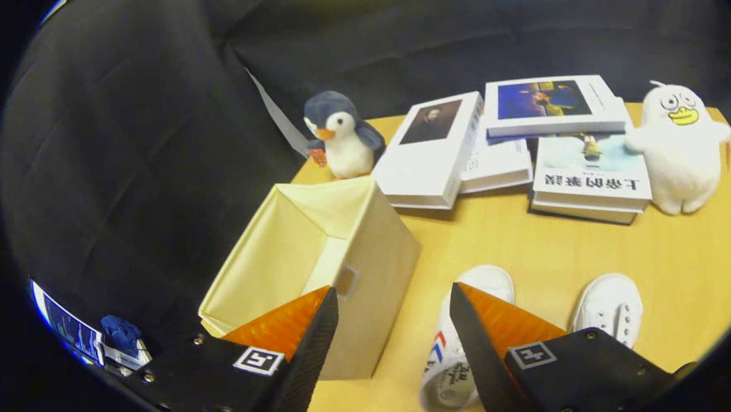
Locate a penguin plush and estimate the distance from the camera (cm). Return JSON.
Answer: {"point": [344, 135], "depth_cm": 49.3}
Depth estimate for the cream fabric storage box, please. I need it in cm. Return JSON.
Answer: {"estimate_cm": 48.7}
